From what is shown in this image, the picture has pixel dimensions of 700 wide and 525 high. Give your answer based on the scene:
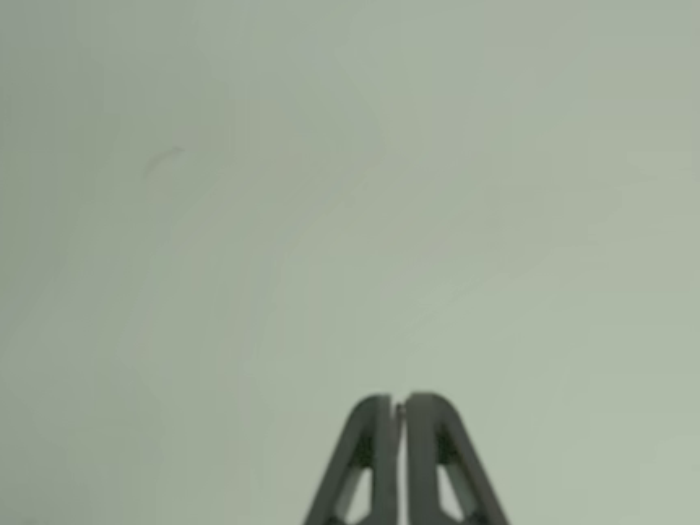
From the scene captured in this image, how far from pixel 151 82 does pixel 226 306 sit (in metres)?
0.174

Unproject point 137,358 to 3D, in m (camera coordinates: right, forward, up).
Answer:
(-0.173, 0.649, -0.079)

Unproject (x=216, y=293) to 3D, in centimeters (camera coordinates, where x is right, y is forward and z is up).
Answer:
(-10.3, 62.4, -2.5)

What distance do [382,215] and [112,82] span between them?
0.685 ft

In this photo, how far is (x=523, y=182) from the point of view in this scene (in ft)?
1.917

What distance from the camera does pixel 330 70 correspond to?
558mm

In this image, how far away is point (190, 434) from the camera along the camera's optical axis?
677mm

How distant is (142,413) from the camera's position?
0.670 m

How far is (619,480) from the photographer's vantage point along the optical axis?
0.686 metres

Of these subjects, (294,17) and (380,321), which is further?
(380,321)

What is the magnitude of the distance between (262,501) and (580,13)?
47.5 cm

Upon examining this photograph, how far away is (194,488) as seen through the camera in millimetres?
699

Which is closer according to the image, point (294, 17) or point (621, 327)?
point (294, 17)

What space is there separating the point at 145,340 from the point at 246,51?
9.52 inches

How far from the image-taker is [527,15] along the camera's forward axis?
54.1 centimetres

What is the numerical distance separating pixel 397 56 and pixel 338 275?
167mm

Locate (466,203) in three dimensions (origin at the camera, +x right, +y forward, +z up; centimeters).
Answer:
(8.7, 59.2, 4.3)

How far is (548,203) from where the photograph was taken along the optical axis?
1.938ft

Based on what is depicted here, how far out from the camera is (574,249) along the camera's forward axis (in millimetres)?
603

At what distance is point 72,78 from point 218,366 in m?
0.241
